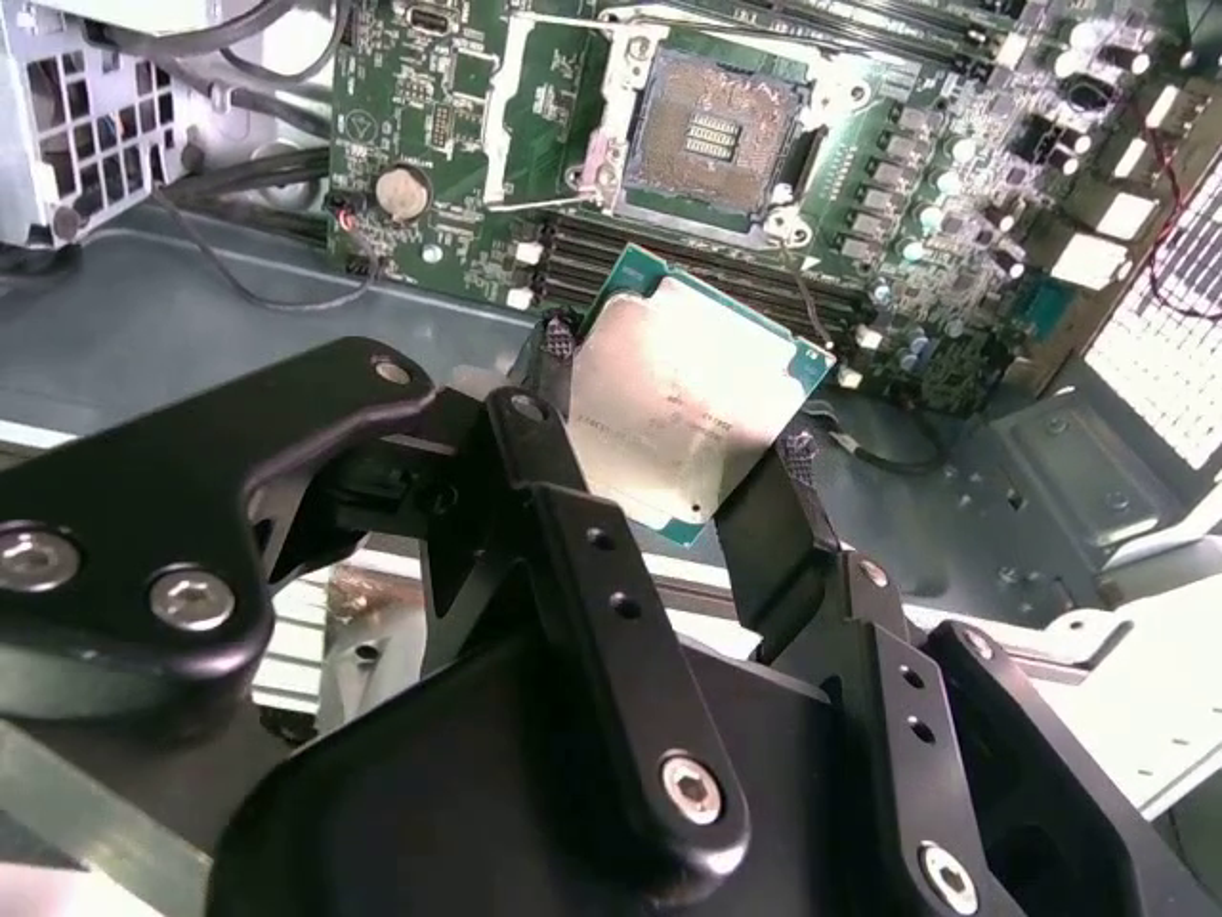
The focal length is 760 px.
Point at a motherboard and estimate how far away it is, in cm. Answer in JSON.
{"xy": [905, 176], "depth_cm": 29.5}
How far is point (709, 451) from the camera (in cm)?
15.5
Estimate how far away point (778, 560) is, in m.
0.140
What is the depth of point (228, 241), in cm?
31.7
